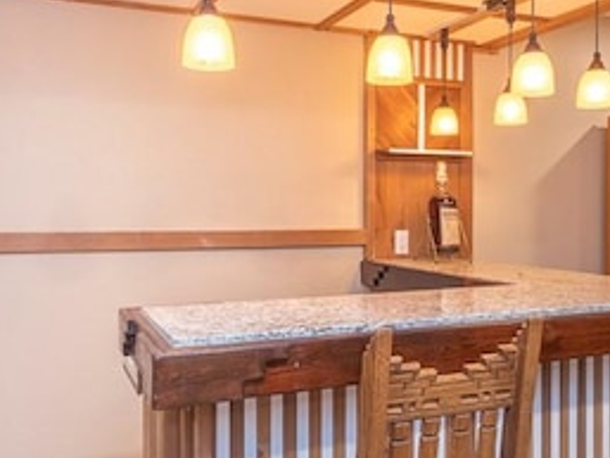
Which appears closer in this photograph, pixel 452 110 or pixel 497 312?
pixel 497 312

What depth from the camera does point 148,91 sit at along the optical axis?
143 inches

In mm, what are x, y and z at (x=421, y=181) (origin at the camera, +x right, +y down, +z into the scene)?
(694, -283, 4181)

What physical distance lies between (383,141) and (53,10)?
1836 millimetres

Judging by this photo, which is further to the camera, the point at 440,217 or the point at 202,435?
the point at 440,217

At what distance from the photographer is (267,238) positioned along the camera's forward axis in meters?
3.86

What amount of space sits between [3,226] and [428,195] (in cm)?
228

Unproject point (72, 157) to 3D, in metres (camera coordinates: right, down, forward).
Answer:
(-1.12, -0.35, 3.51)

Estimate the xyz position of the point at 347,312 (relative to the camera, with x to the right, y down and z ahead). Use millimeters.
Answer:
(125, 234, 2023)

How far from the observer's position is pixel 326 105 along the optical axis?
3.99 metres

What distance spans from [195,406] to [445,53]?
3.04 meters

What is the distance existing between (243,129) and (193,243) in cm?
66

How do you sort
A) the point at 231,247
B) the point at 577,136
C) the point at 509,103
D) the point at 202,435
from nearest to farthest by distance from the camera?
the point at 202,435, the point at 509,103, the point at 231,247, the point at 577,136

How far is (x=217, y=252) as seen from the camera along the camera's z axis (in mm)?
3786

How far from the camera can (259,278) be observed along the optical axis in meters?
3.86

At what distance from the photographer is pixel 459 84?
423cm

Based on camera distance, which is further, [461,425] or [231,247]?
[231,247]

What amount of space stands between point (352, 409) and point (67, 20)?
2.44m

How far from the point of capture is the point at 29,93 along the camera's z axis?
343 centimetres

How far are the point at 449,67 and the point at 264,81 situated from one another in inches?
45.3

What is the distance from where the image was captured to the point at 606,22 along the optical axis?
451cm

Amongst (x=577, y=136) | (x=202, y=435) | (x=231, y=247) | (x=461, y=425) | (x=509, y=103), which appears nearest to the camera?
(x=461, y=425)

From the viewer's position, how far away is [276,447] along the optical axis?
6.48 ft
